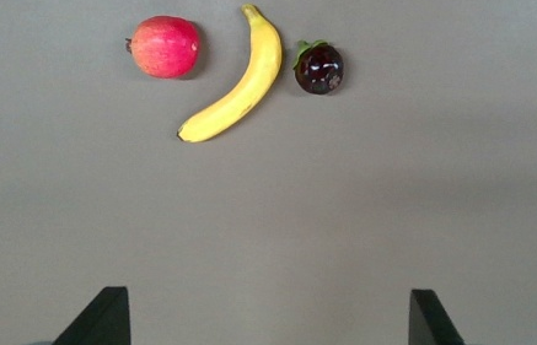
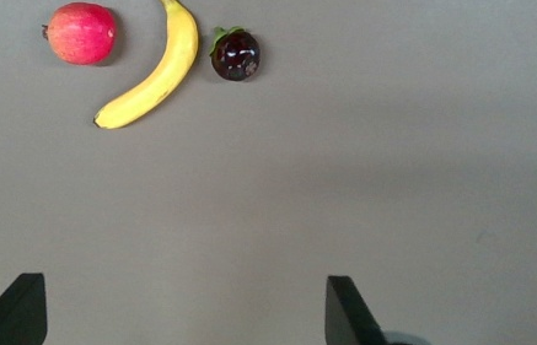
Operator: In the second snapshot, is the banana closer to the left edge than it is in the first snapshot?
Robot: yes
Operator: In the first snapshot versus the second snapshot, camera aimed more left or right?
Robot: left
